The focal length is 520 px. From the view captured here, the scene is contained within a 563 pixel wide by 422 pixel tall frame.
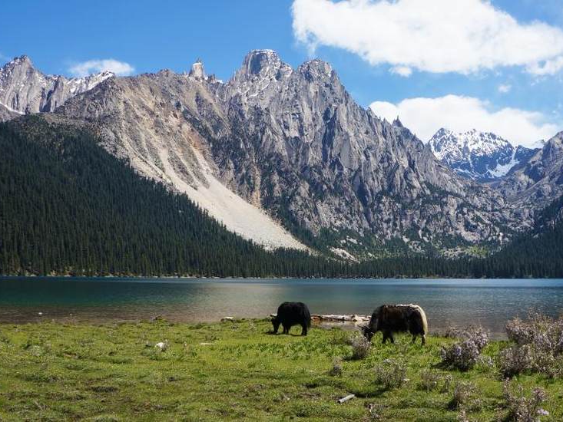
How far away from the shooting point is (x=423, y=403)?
49.6ft

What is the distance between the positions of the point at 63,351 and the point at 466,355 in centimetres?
2024

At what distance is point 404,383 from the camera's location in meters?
17.8

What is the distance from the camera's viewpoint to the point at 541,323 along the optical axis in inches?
1145

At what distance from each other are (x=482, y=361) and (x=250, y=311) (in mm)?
52087

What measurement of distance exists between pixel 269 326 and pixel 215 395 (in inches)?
1226

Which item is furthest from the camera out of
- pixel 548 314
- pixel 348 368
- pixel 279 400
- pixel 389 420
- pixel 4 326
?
pixel 548 314

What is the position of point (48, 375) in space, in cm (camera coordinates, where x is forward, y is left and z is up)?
(2058, 879, -626)

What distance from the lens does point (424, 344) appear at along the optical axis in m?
30.2

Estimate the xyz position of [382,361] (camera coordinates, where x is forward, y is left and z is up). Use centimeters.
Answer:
(2291, -455, -673)

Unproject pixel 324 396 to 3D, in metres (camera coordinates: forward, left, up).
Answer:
(16.64, -1.40, -5.97)

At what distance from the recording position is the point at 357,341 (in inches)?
987

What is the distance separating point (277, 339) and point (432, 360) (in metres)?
15.5

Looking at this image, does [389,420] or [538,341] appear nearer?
[389,420]

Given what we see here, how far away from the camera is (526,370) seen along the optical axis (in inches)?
763

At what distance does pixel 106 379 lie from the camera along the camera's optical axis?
2012cm

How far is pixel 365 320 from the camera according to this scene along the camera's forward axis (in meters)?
55.1

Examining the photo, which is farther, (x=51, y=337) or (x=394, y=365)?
(x=51, y=337)

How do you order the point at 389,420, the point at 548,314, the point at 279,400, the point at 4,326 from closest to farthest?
the point at 389,420 → the point at 279,400 → the point at 4,326 → the point at 548,314

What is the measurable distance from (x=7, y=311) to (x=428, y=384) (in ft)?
195

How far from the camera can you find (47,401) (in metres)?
16.5

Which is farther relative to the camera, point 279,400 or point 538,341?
point 538,341

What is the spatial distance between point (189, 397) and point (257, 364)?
24.1 ft
